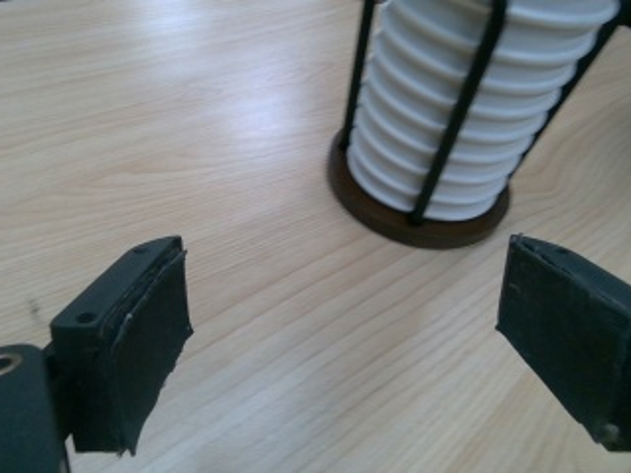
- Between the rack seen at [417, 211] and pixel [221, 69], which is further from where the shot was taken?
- The farther one is pixel [221, 69].
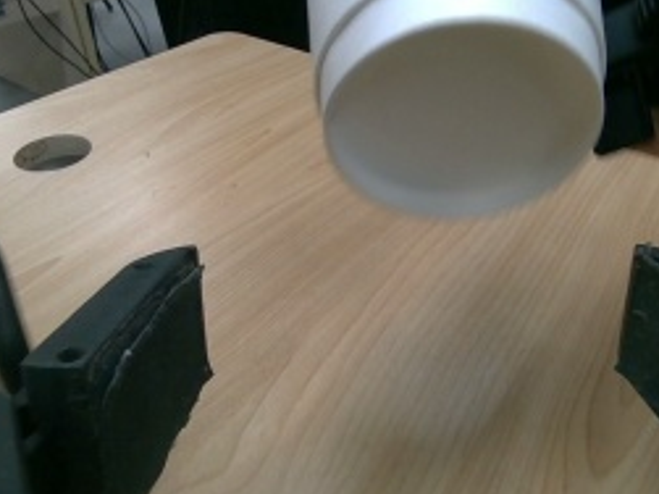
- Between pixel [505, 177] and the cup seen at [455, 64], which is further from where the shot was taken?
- The farther one is pixel [505, 177].
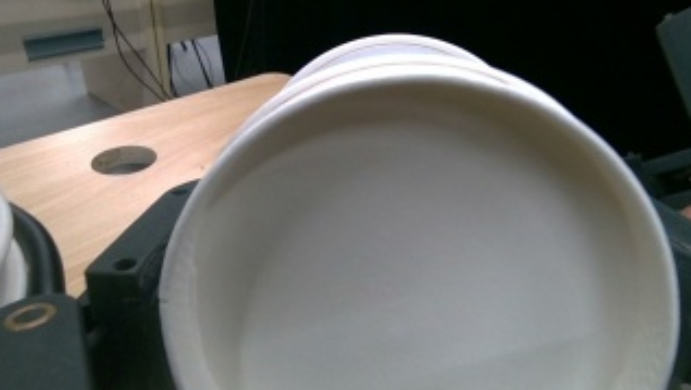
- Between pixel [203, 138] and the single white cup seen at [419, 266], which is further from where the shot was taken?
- The farther one is pixel [203, 138].
